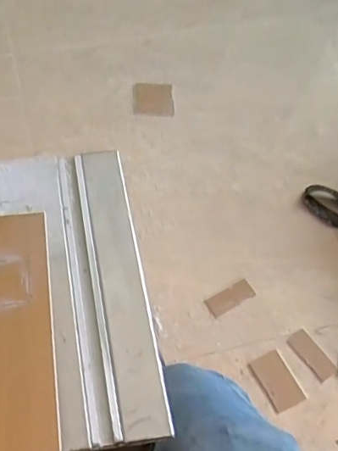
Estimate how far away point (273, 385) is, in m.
0.86
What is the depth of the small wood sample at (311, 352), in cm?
88.1
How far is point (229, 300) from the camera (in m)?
0.92
